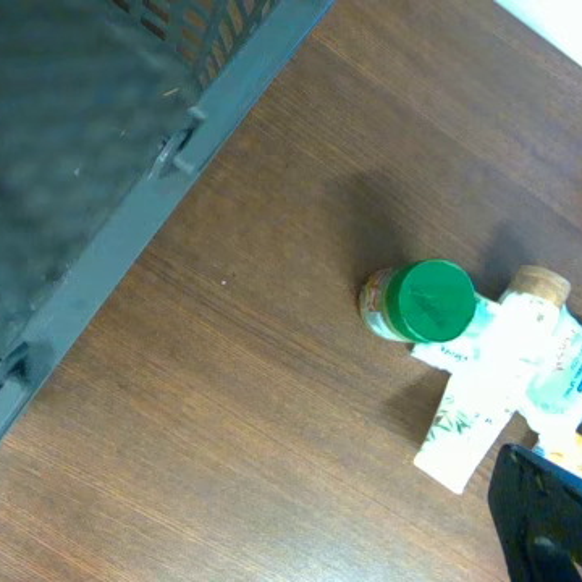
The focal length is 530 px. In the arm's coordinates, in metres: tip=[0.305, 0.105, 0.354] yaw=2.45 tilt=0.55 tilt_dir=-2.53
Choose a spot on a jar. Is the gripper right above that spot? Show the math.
Jar: pixel (419, 299)
Spot straight below the gripper: (168, 360)
Error right in the picture ≈ 0.189 m
Error up in the picture ≈ 0.050 m
Picture right, in the arm's axes = (cos(yaw), sin(yaw)) = (cos(2.45), sin(2.45)) = (-0.770, 0.638)
Picture up, in the arm's axes = (-sin(yaw), cos(yaw)) = (-0.638, -0.770)
Move = error right × picture right + error up × picture up = 0.189 × (-0.770, 0.638) + 0.050 × (-0.638, -0.770) = (-0.177, 0.082) m
Target = tip + move = (0.305, 0.105) + (-0.177, 0.082) = (0.128, 0.187) m
Distance to move = √((-0.177)² + 0.082²) = 0.195 m
Lined up (within 0.02 m)? 0.195 ≥ 0.02, so no
